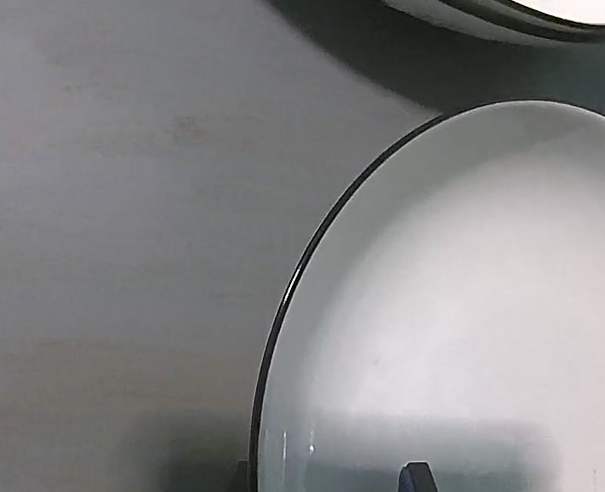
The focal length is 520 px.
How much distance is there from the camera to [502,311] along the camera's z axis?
0.394 feet

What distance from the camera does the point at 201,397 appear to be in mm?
110

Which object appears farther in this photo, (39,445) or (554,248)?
(554,248)

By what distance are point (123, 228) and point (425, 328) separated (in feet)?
0.24

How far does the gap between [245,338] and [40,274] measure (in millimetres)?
50

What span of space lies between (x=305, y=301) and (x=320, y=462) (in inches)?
1.28

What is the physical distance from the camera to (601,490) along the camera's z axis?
117 millimetres

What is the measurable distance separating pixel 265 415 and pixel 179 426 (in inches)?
1.10

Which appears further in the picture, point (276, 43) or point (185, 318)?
point (276, 43)

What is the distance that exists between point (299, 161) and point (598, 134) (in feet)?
0.25

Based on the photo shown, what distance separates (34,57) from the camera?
0.389ft

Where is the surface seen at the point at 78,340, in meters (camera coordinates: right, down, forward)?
(-0.050, 0.019, 0.106)

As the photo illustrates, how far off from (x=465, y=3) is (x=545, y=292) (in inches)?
2.97

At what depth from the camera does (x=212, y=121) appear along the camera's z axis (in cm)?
12.5

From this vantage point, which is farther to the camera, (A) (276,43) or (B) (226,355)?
(A) (276,43)

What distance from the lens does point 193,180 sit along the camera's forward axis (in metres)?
0.12

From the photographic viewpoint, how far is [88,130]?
0.383 ft

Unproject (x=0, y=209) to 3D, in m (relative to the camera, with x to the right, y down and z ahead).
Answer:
(-0.070, -0.011, 0.108)

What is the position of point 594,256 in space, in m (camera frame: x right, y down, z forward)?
(0.080, 0.000, 0.128)

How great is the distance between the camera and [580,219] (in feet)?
0.41

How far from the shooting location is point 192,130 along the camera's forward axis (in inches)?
4.86
